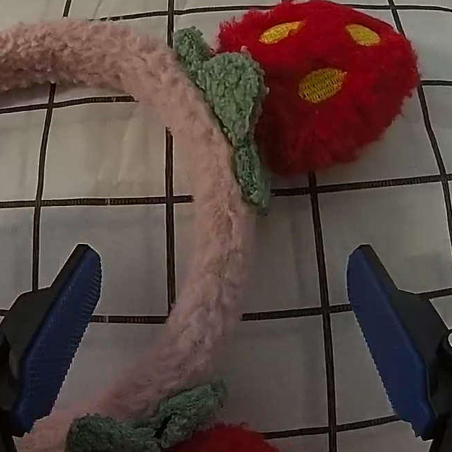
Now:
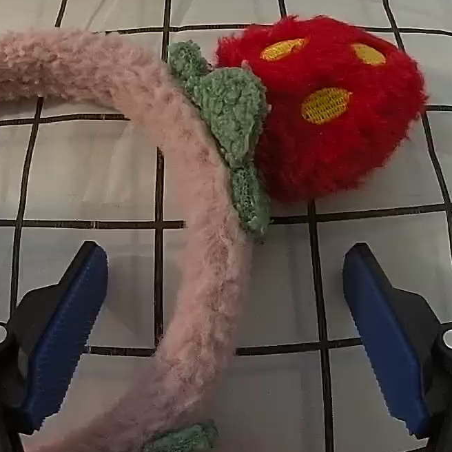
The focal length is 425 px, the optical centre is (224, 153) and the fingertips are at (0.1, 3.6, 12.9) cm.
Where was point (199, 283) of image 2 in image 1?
[207, 253]
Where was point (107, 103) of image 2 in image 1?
[116, 86]
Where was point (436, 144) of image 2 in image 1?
[432, 118]
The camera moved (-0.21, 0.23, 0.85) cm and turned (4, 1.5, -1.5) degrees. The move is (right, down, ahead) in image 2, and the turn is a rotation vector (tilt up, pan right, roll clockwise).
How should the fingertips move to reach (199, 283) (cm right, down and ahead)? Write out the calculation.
In image 1: (207, 253)
Lens distortion: small
Without the rotation = (207, 253) rotated by (-4, -1.5, 1.5) degrees = (192, 284)
Shift in x = 192 - 199 = -7 px, too small to triangulate
Estimated depth ~ 9.1 cm
Right of the camera = (x - centre x) * depth / focal length = (199 - 224) * 9.1 / 425 = -0.5 cm
Down from the camera = (y - centre y) * depth / focal length = (283 - 153) * 9.1 / 425 = 2.8 cm
Offset = (right, down, depth) - fingertips = (-0.5, 2.8, 9.1) - (0.1, 3.6, 12.9) = (-0.6, -0.8, -3.8) cm
Between the fingers? maybe
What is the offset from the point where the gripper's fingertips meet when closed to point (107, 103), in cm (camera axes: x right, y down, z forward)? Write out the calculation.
In image 1: (116, 86)
Lens distortion: small
Without the rotation = (116, 86) rotated by (-4, -1.5, 1.5) degrees = (106, 113)
Shift in y = 113 - 103 = 10 px
Pixels from centre = 113 - 153 = -40 px
Depth = (focal length * move down - pixels from centre * move ahead) / shift = (425 * 0.23 - (-40) * 0.85) / 10 = (97.75 - (-34)) / 10 = 131.75 / 10 = 13.2 cm
Right of the camera = (x - centre x) * depth / focal length = (107 - 224) * 13.2 / 425 = -3.6 cm
Down from the camera = (y - centre y) * depth / focal length = (103 - 153) * 13.2 / 425 = -1.6 cm
Offset = (right, down, depth) - fingertips = (-3.6, -1.6, 13.2) - (0.1, 3.6, 12.9) = (-3.7, -5.2, 0.3) cm
Between the fingers? no
